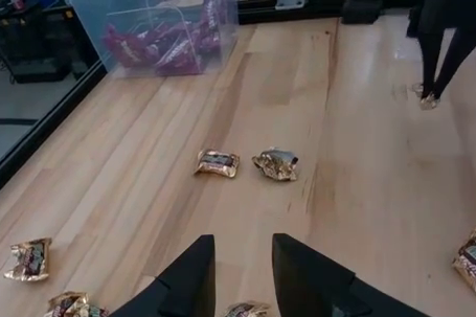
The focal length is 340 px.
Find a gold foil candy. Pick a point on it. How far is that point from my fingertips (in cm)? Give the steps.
Where the fingertips would meet: at (239, 250), depth ≈ 11.0 cm
Gold foil candy: at (30, 251), depth ≈ 32.6 cm
Forward = object depth − fingertip depth = 32.6 − 11.0 = 21.6 cm
Right of the fingertips ≈ -18.2 cm
Down from the fingertips ≈ 3.9 cm
Straight-line distance = √(forward² + right² + down²) = √(21.6² + (-18.2)² + 3.9²) = 28.5 cm
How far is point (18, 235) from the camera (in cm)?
37.2
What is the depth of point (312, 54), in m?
0.513
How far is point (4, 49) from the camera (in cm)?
267.4
